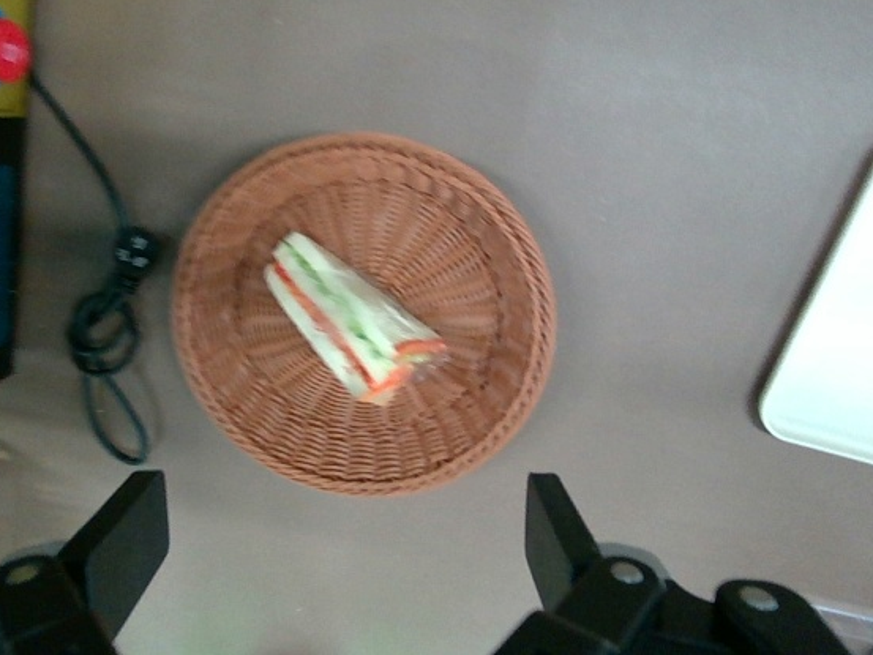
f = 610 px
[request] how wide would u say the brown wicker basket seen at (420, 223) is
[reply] 297 millimeters.
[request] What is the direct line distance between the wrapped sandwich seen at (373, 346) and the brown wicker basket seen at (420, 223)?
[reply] 126 millimeters.
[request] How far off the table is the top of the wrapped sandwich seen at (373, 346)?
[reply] 134 millimeters.
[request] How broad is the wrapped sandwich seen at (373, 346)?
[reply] 63 millimeters.
